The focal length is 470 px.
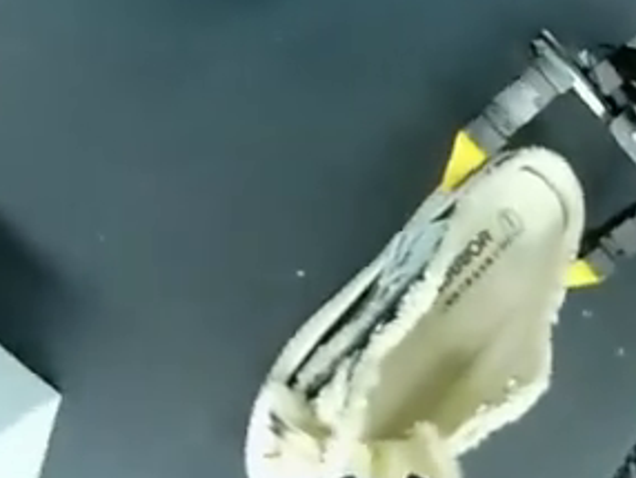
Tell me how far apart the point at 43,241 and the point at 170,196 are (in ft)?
0.33

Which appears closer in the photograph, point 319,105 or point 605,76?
point 605,76

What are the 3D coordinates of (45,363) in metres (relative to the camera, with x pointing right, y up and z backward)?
(-0.194, -0.077, -0.282)

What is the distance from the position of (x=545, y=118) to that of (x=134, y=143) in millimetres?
268

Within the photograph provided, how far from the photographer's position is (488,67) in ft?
0.93

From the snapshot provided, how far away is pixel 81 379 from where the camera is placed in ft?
0.93

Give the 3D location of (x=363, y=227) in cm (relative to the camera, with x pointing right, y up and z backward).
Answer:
(2.7, 0.7, -28.2)

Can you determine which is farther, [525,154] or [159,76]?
[159,76]

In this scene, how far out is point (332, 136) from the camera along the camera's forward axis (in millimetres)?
284

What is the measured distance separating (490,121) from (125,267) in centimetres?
23.1

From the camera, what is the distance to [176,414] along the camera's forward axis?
0.28m

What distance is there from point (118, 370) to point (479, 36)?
32.3 centimetres

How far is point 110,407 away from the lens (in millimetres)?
282

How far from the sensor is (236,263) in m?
0.28

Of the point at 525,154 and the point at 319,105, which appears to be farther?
the point at 319,105

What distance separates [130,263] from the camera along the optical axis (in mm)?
284

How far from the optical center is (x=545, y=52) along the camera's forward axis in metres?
0.21

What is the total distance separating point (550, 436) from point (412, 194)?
19.5 cm

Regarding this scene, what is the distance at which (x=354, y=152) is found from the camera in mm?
283

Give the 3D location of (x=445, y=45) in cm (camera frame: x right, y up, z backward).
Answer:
(7.9, 13.0, -28.4)

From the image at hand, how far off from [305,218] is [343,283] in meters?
0.04
